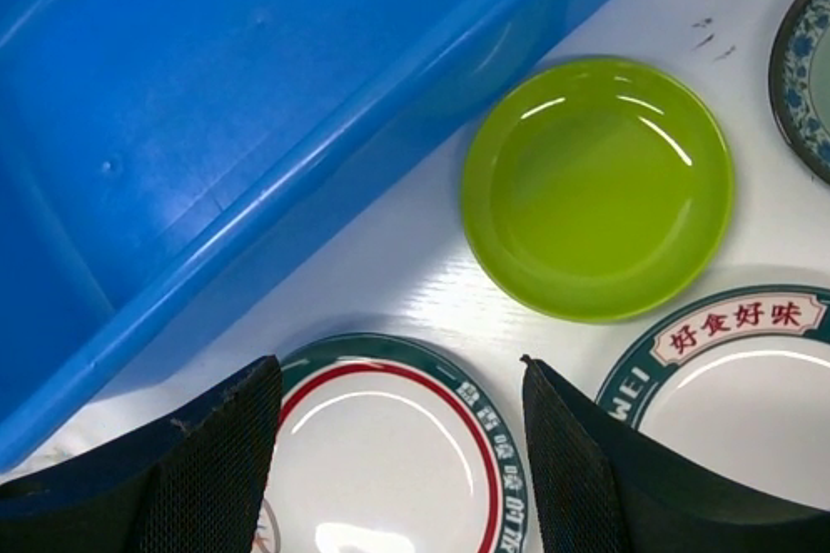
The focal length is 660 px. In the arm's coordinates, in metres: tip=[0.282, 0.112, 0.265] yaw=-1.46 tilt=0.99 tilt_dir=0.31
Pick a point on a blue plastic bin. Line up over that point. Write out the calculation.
Blue plastic bin: at (146, 92)
Going straight down, the gripper lands at: (543, 355)
Error right in the image ≈ -0.282 m
Error up in the image ≈ 0.189 m
Image right, in the arm's axes = (cos(yaw), sin(yaw)) = (cos(-1.46), sin(-1.46)) = (0.111, -0.994)
Image up, in the arm's axes = (-sin(yaw), cos(yaw)) = (0.994, 0.111)
Move = error right * image right + error up * image up = -0.282 * (0.111, -0.994) + 0.189 * (0.994, 0.111) = (0.157, 0.301) m
New position = tip + move = (0.282, 0.112) + (0.157, 0.301) = (0.439, 0.413) m
Distance to move = sqrt(0.157^2 + 0.301^2) = 0.339 m
Lined up before the move (within 0.02 m)? 0.339 >= 0.02, so no
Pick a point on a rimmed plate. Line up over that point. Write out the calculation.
Rimmed plate: at (389, 542)
Going straight down, the gripper lands at: (543, 355)
Error right in the image ≈ -0.096 m
Error up in the image ≈ -0.115 m
Image right, in the arm's axes = (cos(yaw), sin(yaw)) = (cos(-1.46), sin(-1.46)) = (0.111, -0.994)
Image up, in the arm's axes = (-sin(yaw), cos(yaw)) = (0.994, 0.111)
Move = error right * image right + error up * image up = -0.096 * (0.111, -0.994) + (-0.115) * (0.994, 0.111) = (-0.125, 0.083) m
New position = tip + move = (0.282, 0.112) + (-0.125, 0.083) = (0.157, 0.195) m
Distance to move = sqrt((-0.125)^2 + 0.083^2) = 0.150 m
Lined up before the move (within 0.02 m)? 0.150 >= 0.02, so no
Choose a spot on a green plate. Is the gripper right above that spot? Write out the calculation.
Green plate: at (598, 176)
Going straight down, the gripper lands at: (543, 355)
Error right in the image ≈ 0.034 m
Error up in the image ≈ 0.104 m
Image right, in the arm's axes = (cos(yaw), sin(yaw)) = (cos(-1.46), sin(-1.46)) = (0.111, -0.994)
Image up, in the arm's axes = (-sin(yaw), cos(yaw)) = (0.994, 0.111)
Move = error right * image right + error up * image up = 0.034 * (0.111, -0.994) + 0.104 * (0.994, 0.111) = (0.107, -0.022) m
New position = tip + move = (0.282, 0.112) + (0.107, -0.022) = (0.389, 0.090) m
Distance to move = sqrt(0.107^2 + (-0.022)^2) = 0.109 m
Lined up (within 0.02 m)? 0.109 >= 0.02, so no
